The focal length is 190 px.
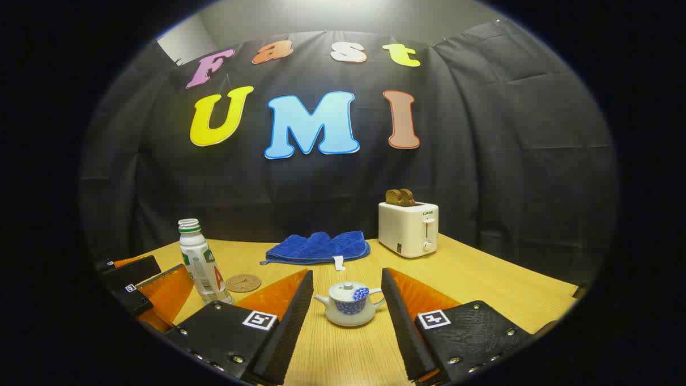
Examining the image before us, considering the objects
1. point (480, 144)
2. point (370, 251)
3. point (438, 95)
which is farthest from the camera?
point (438, 95)

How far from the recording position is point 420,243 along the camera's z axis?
1.514ft

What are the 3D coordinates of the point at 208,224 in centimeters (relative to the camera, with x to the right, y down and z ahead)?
(-60.9, 15.8, 63.9)

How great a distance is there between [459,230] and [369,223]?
42.3cm

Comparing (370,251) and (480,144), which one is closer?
(370,251)

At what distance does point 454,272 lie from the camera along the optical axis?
332mm

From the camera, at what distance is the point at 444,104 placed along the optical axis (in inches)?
30.30

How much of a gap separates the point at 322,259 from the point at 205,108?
0.96 m

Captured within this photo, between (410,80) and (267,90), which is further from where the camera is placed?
(410,80)

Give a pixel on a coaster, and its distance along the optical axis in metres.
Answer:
[243,282], 0.329 metres

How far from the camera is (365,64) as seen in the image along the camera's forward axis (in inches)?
29.79

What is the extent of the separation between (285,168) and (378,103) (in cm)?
54.8

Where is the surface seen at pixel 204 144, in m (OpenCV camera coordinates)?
(-0.638, -0.253, 0.617)

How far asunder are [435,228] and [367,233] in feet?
1.04

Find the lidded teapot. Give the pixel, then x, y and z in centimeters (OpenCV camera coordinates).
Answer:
(351, 304), at (1.2, 17.9, 20.9)

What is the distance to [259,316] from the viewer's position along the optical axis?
2.42 inches

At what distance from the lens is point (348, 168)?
0.71 m

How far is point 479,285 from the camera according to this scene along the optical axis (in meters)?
0.24

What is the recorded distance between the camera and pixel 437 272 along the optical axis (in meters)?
0.36
